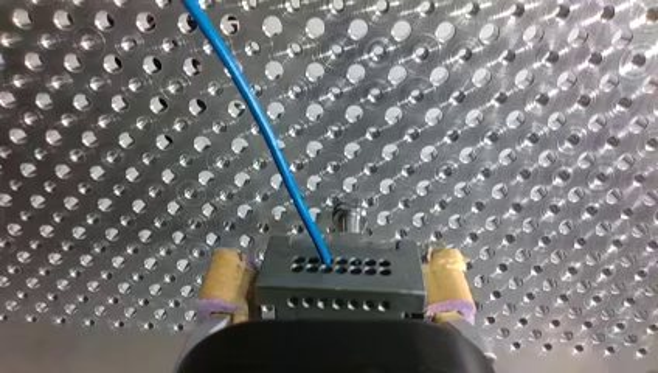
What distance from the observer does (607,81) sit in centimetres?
22.1

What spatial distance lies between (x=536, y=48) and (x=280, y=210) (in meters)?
0.152

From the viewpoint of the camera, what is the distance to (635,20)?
0.208 metres

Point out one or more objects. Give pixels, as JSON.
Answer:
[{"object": "blue cable", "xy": [269, 139]}, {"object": "dark connector", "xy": [373, 292]}]

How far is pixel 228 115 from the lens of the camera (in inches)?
9.36

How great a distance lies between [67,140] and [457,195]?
0.210m

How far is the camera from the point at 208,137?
0.244 metres

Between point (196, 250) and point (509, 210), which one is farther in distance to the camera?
point (196, 250)

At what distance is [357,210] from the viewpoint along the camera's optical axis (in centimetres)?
25.8

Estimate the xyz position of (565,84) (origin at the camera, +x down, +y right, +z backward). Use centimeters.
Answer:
(-5.4, 11.1, -22.3)

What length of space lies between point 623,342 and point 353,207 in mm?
195

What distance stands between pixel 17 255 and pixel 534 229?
307mm

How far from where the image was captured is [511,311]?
288mm

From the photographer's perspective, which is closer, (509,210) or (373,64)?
(373,64)

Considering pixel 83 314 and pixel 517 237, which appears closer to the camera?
pixel 517 237

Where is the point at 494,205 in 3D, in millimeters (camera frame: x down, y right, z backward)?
(3, 89, -254)

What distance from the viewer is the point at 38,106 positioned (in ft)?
0.792

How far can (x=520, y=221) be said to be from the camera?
258mm
